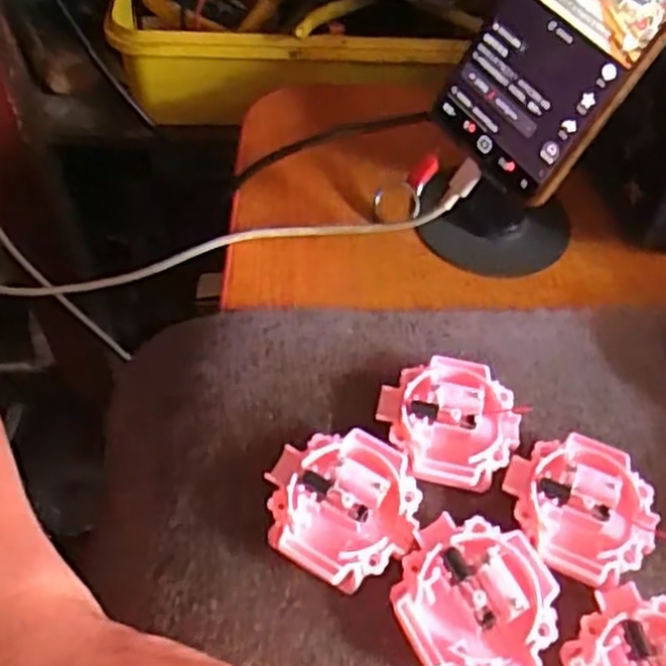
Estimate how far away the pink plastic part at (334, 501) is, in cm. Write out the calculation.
Edge pixels: (351, 429), (351, 594)
Physical span ≈ 6.0 cm
Apparent span = 594 - 429 = 165 px
Focal length ≈ 750 px
Depth = focal length · physical span / apparent span = 750 · 6.0 / 165 = 27.3 cm
